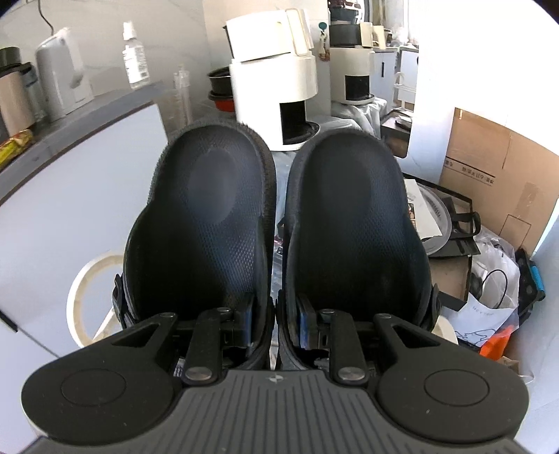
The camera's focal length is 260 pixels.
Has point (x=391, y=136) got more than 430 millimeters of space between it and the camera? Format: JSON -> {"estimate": true}
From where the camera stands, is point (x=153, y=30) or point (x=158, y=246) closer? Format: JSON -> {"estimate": "point (x=158, y=246)"}
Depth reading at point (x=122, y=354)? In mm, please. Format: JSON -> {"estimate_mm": 58}
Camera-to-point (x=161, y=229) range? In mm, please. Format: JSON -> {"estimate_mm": 147}
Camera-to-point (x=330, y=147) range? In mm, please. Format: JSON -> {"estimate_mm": 142}
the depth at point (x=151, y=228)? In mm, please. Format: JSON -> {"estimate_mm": 144}
